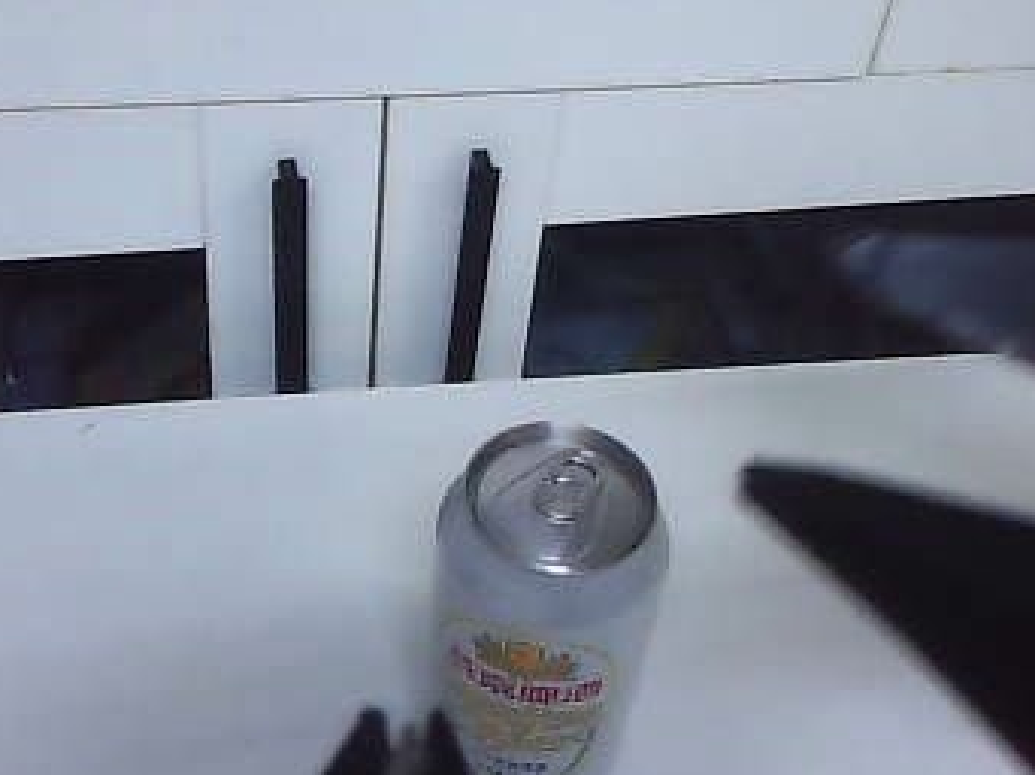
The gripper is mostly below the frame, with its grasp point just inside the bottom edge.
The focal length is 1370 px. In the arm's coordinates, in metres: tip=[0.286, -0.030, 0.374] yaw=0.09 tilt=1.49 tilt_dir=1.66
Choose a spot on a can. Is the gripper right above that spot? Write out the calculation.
Can: pixel (549, 613)
Where the gripper would land: below the image
Gap right in the image ≈ 0.030 m
Gap up in the image ≈ 0.185 m
Image right, in the arm's axes = (cos(yaw), sin(yaw)) = (cos(0.09), sin(0.09)) = (0.996, 0.090)
Image up, in the arm's axes = (-sin(yaw), cos(yaw)) = (-0.090, 0.996)
Move = gap right * image right + gap up * image up = 0.030 * (0.996, 0.090) + 0.185 * (-0.090, 0.996) = (0.013, 0.187) m
Goal = tip + move = (0.286, -0.030) + (0.013, 0.187) = (0.299, 0.157) m
Distance to move = sqrt(0.013^2 + 0.187^2) = 0.187 m
Lined up (within 0.02 m)? 0.187 >= 0.02, so no
